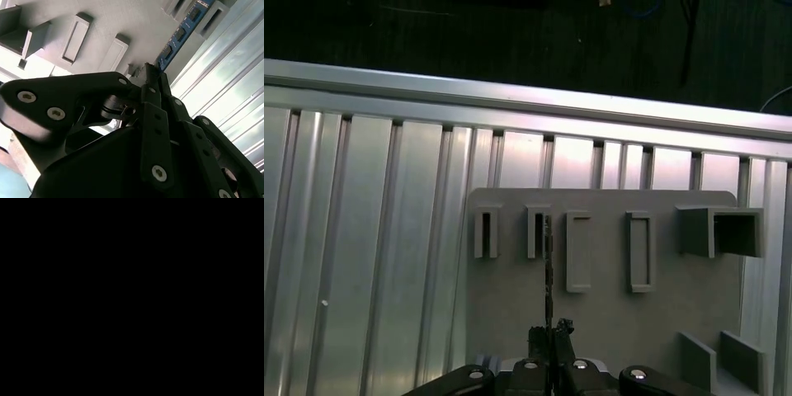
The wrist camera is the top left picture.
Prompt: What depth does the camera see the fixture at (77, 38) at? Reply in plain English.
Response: The fixture at (77, 38) has a depth from the camera of 0.219 meters.

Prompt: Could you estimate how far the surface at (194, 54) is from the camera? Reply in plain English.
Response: The distance between the lens and the surface at (194, 54) is 0.235 meters.

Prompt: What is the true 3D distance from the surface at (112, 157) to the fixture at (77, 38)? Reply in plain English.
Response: Going straight from the surface at (112, 157) to the fixture at (77, 38) covers 0.179 meters.

